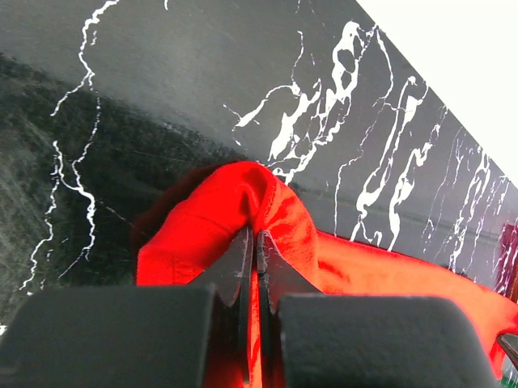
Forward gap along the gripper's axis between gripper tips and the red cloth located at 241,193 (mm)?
10 millimeters from the fingertips.

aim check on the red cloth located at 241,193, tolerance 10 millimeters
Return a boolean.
false

